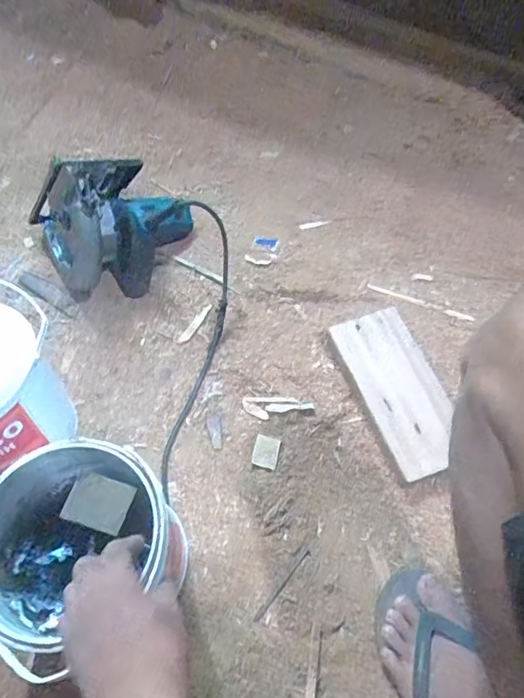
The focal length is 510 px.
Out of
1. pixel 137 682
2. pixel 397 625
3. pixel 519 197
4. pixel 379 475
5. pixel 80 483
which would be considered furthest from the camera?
pixel 519 197

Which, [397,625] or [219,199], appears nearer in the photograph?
[397,625]

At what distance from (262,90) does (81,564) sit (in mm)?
1108

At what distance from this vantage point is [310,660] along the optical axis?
1.902 feet

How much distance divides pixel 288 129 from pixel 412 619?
966 millimetres

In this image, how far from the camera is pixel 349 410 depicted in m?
0.726

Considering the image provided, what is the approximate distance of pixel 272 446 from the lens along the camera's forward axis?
0.701m

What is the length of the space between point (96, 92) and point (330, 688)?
134.8cm

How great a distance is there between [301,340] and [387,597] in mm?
369

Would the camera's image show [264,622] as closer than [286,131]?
Yes

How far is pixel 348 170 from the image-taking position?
102.1cm

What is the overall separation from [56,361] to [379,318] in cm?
51.1

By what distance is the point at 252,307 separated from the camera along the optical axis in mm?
818

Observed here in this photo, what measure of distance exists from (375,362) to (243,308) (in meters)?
0.227

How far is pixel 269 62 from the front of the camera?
1.175m

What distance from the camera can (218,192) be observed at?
40.46 inches

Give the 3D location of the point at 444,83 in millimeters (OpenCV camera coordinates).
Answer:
(370, -540, 1034)

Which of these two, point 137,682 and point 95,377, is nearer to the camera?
point 137,682

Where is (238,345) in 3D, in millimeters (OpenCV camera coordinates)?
(-37, -5, 794)

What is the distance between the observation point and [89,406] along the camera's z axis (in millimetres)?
756

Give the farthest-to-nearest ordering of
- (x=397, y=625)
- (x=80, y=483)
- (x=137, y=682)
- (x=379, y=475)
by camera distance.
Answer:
(x=379, y=475)
(x=397, y=625)
(x=80, y=483)
(x=137, y=682)

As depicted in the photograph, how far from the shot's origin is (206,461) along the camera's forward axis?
703 mm

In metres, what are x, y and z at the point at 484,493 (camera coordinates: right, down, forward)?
(0.146, 0.095, 0.335)
